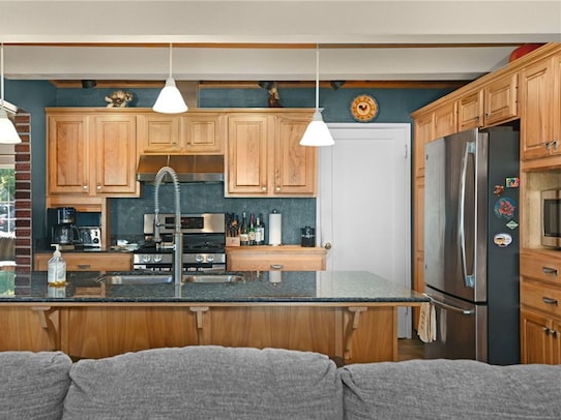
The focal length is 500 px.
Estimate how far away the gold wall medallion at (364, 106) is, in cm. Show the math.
Edge pixels: (364, 93), (364, 122)
Real span ~ 29.7 cm
Apparent span = 122 - 93 = 29 px
Depth = focal length * real span / apparent span = 500 * 29.7 / 29 = 512.1 cm
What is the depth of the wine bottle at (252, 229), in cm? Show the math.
Edge pixels: (251, 213), (252, 245)
Real span ~ 32.5 cm
Apparent span = sqrt((252 - 251)**2 + (245 - 213)**2) = 32 px
Depth = focal length * real span / apparent span = 500 * 32.5 / 32 = 507.8 cm
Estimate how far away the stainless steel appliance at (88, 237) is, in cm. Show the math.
Edge pixels: (78, 237), (101, 237)
Real span ~ 23.0 cm
Apparent span = 101 - 78 = 23 px
Depth = focal length * real span / apparent span = 500 * 23.0 / 23 = 500.0 cm
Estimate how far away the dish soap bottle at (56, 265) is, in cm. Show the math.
Edge pixels: (56, 244), (56, 286)
Real span ~ 21.1 cm
Apparent span = 286 - 244 = 42 px
Depth = focal length * real span / apparent span = 500 * 21.1 / 42 = 251.2 cm
